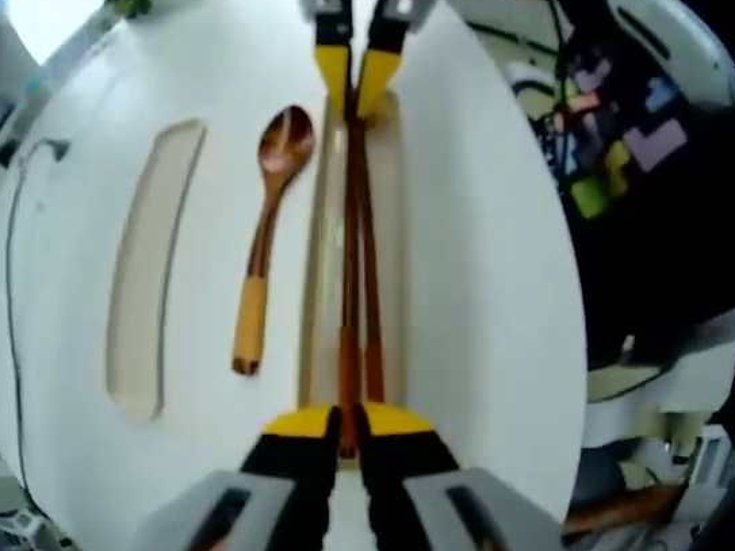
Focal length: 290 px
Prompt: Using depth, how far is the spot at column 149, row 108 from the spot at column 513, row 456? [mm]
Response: 448 mm

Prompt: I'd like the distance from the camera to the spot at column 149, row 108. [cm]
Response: 20.2 cm

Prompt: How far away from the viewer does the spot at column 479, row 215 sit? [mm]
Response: 169 mm

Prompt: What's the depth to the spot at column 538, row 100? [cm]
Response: 34.2 cm

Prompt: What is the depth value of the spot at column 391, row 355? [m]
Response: 0.141 m

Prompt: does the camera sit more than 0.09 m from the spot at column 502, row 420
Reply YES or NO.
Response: YES

